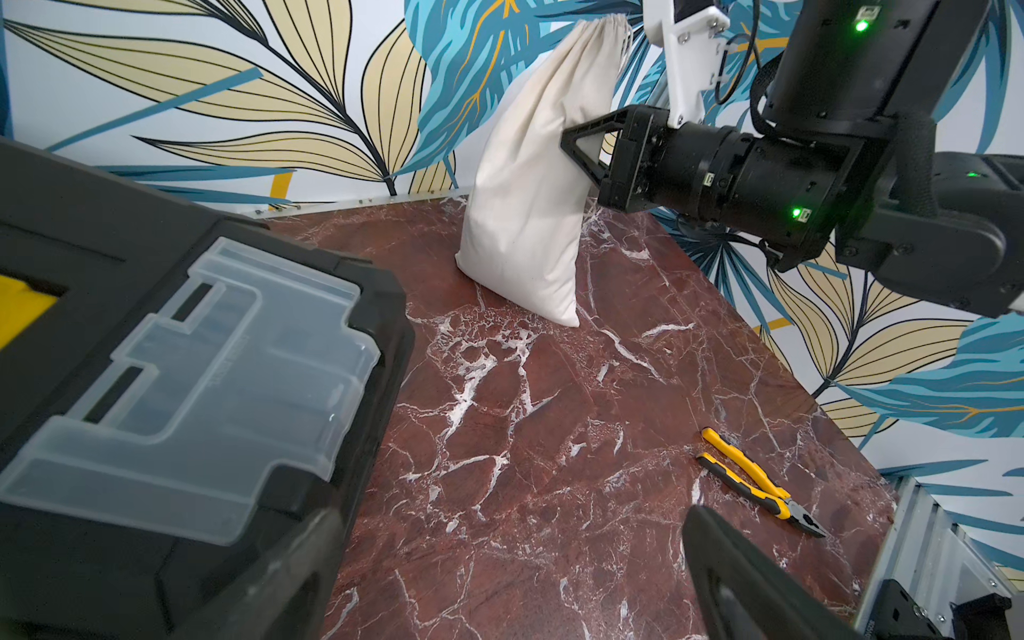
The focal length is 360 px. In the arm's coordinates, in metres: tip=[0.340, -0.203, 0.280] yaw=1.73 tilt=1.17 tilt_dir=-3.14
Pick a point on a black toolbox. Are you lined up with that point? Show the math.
Black toolbox: pixel (183, 405)
Where the gripper would land if it went straight down: (399, 590)
Error right in the image ≈ -0.121 m
Error up in the image ≈ 0.049 m
Image right, in the arm's axes = (cos(yaw), sin(yaw)) = (cos(1.73), sin(1.73)) = (-0.159, 0.987)
Image up, in the arm's axes = (-sin(yaw), cos(yaw)) = (-0.987, -0.159)
Move = error right × image right + error up × image up = -0.121 × (-0.159, 0.987) + 0.049 × (-0.987, -0.159) = (-0.029, -0.127) m
Target = tip + move = (0.340, -0.203) + (-0.029, -0.127) = (0.311, -0.330) m
Length of the move = √((-0.029)² + (-0.127)²) = 0.130 m
Lined up (within 0.02 m)? 0.130 ≥ 0.02, so no
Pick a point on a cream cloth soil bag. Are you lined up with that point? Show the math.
Cream cloth soil bag: pixel (524, 209)
Where the gripper would land if it went straight down: (399, 590)
Error right in the image ≈ 0.055 m
Error up in the image ≈ 0.299 m
Image right, in the arm's axes = (cos(yaw), sin(yaw)) = (cos(1.73), sin(1.73)) = (-0.159, 0.987)
Image up, in the arm's axes = (-sin(yaw), cos(yaw)) = (-0.987, -0.159)
Move = error right × image right + error up × image up = 0.055 × (-0.159, 0.987) + 0.299 × (-0.987, -0.159) = (-0.304, 0.007) m
Target = tip + move = (0.340, -0.203) + (-0.304, 0.007) = (0.036, -0.196) m
Length of the move = √((-0.304)² + 0.007²) = 0.304 m
Lined up (within 0.02 m)? 0.304 ≥ 0.02, so no
